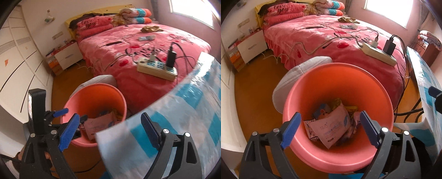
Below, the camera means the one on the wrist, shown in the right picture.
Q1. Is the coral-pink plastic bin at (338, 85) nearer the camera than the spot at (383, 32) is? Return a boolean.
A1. True

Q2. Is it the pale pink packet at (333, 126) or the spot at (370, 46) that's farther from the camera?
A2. The spot at (370, 46).

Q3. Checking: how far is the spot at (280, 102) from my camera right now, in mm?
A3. 200 mm.

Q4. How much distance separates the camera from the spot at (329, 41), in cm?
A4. 34.8 cm.

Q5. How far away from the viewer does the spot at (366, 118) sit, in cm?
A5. 9.3 cm.

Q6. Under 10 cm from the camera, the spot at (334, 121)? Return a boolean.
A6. False

